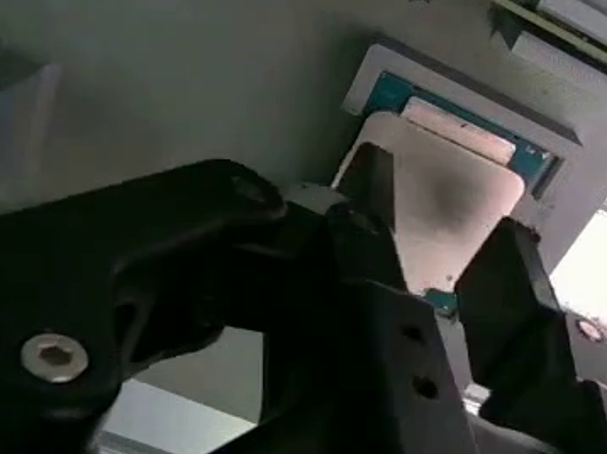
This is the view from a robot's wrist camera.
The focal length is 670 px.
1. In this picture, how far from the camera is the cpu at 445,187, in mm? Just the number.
161
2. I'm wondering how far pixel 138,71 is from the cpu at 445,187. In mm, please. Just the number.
81
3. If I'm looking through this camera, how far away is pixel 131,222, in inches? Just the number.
4
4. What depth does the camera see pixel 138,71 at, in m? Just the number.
0.17
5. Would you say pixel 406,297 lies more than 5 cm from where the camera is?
yes
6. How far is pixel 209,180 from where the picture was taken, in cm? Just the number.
11
